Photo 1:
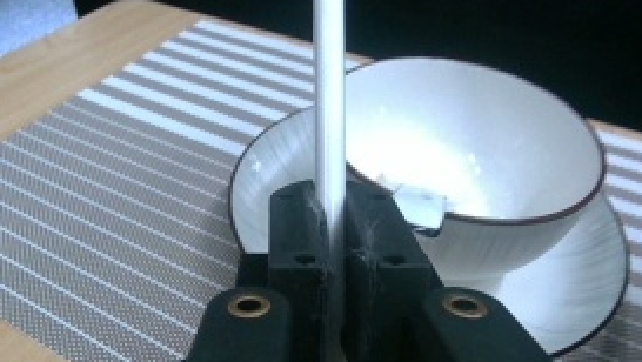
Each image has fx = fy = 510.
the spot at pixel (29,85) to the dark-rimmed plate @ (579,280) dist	36 cm.
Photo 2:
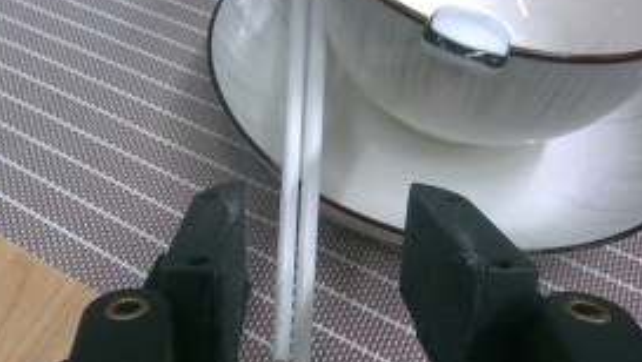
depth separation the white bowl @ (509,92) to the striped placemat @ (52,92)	7 cm.
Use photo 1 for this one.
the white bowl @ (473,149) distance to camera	25 cm.
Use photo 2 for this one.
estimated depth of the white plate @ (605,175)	19 cm.
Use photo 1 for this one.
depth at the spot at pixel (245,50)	41 cm.
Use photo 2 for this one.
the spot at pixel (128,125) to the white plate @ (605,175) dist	18 cm.
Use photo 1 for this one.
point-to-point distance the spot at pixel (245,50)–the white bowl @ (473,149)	23 cm.
